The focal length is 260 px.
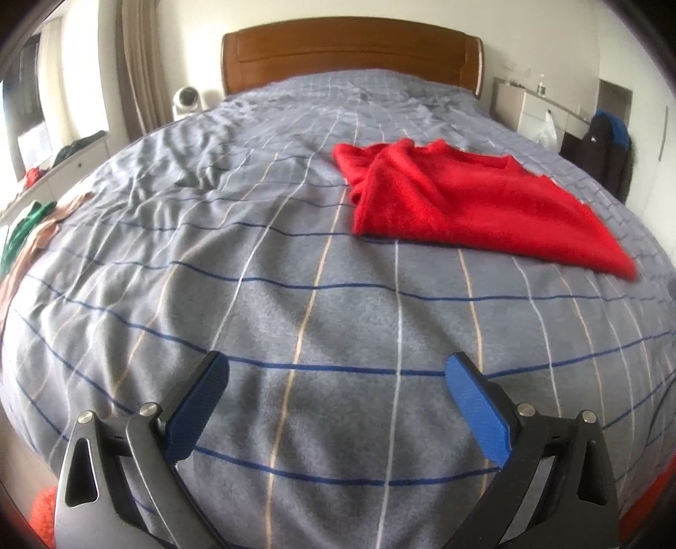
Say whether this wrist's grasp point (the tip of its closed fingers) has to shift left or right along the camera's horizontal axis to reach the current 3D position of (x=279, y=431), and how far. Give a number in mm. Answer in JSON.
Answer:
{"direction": "left", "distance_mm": 24}

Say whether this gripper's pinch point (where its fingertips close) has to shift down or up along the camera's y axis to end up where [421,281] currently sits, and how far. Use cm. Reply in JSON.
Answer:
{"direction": "up", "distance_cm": 3.4}

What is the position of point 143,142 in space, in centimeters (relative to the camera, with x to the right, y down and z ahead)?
(-54.0, -39.1, 51.2)

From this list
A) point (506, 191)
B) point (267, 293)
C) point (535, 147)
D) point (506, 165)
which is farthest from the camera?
point (535, 147)

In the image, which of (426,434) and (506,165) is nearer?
(426,434)

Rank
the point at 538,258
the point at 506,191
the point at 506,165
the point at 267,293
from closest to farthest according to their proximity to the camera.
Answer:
1. the point at 267,293
2. the point at 538,258
3. the point at 506,191
4. the point at 506,165

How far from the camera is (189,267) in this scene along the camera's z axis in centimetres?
15.9

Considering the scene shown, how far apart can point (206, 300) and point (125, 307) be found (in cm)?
7.0

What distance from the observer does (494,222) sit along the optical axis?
0.183 meters

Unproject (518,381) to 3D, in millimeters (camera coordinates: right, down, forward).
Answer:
(96, 53, 105)

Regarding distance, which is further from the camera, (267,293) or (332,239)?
(332,239)

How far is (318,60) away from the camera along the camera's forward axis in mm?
1232

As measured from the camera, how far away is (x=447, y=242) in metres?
0.181

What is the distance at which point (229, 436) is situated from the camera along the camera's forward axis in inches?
3.75

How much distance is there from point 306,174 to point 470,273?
0.678 feet

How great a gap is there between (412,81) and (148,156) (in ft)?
4.506

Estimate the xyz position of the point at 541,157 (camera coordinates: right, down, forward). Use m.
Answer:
(0.506, -0.302, 0.437)

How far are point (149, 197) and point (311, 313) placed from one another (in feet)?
0.983

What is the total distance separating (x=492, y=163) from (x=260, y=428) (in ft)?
1.469

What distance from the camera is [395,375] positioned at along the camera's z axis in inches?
4.50

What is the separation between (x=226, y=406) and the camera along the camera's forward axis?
10.5 cm

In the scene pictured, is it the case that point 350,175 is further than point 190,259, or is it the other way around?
point 350,175

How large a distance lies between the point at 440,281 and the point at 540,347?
79mm

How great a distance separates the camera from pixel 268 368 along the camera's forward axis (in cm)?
11.8

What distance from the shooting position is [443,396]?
10.5cm

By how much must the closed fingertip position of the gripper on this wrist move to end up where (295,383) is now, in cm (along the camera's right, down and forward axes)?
(-1.8, 1.3, -1.7)

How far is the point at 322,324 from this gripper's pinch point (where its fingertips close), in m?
0.014
